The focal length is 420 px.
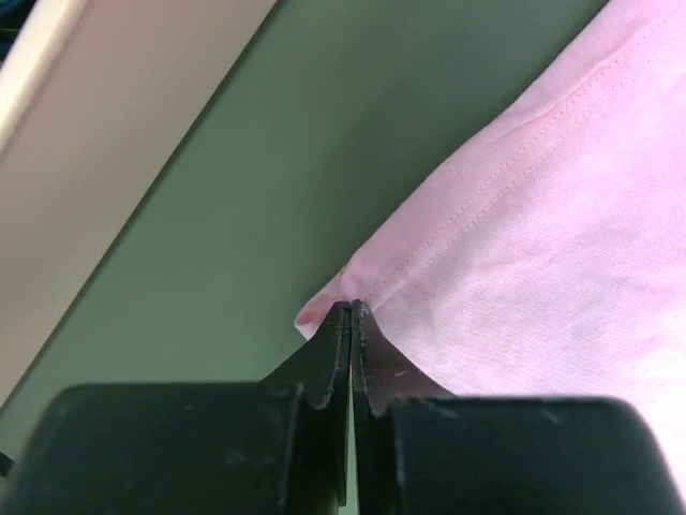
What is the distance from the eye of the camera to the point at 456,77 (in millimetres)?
134

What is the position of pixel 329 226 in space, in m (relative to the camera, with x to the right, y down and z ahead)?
(-0.007, -0.011, 0.148)

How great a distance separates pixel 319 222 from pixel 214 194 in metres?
0.039

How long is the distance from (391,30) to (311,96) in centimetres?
3.3

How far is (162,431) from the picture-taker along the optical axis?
0.032 metres

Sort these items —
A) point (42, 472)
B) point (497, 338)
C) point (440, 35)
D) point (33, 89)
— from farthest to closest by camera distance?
point (497, 338) → point (440, 35) → point (33, 89) → point (42, 472)

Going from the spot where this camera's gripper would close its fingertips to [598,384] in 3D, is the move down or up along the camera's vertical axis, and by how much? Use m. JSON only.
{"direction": "down", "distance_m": 0.028}

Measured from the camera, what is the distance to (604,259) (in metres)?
0.143

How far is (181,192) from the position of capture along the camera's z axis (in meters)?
0.149

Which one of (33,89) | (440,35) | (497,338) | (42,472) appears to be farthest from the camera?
(497,338)

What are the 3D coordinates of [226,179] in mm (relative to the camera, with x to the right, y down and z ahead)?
(-43, -27, 147)

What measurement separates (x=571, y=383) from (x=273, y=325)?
113mm

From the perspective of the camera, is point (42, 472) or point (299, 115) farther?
point (299, 115)

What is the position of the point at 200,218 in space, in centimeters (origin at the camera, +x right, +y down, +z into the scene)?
(-5.3, -1.4, 15.0)

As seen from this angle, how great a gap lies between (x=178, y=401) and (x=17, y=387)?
0.191 m

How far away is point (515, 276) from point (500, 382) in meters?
0.041

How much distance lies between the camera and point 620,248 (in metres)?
0.142

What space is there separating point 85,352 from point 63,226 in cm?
8.1

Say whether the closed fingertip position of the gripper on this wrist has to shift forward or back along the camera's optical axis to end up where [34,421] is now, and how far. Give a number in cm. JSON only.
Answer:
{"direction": "forward", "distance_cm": 2.6}

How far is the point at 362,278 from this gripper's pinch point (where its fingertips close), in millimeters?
13

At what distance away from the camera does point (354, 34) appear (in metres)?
0.133

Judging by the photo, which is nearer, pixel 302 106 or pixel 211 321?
pixel 302 106

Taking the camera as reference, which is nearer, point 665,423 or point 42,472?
point 42,472

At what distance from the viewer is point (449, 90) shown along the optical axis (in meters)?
0.135

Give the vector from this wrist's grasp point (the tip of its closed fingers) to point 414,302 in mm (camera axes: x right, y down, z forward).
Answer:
(23, -3, 1)

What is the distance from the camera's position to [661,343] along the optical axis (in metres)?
0.148

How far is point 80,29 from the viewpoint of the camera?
0.064 m
